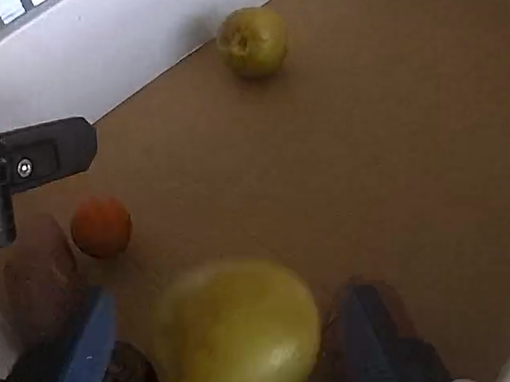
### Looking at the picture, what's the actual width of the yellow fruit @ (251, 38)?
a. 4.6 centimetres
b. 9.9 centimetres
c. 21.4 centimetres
a

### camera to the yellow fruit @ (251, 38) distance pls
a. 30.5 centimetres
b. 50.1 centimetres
a

